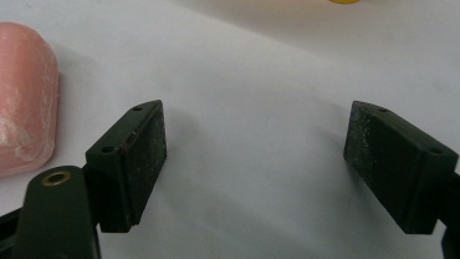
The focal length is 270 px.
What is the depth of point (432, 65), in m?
0.124
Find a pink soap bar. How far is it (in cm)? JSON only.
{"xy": [13, 60], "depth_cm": 9.2}
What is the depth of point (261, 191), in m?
0.097
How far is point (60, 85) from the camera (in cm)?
11.8
